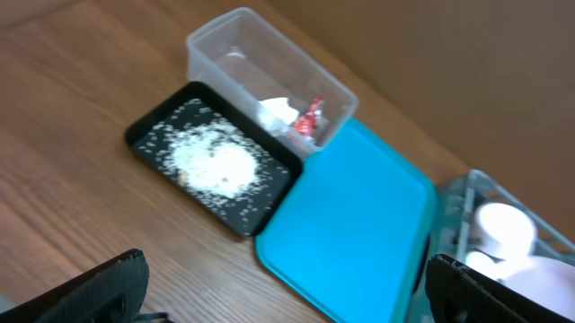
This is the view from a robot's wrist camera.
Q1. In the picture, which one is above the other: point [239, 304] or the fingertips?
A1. the fingertips

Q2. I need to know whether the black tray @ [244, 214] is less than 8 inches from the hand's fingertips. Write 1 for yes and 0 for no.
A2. 0

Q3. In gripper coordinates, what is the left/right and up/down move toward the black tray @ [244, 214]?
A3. 3.0 inches to the left; 9.1 inches down

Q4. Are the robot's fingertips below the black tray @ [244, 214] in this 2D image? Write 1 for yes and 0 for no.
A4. 1

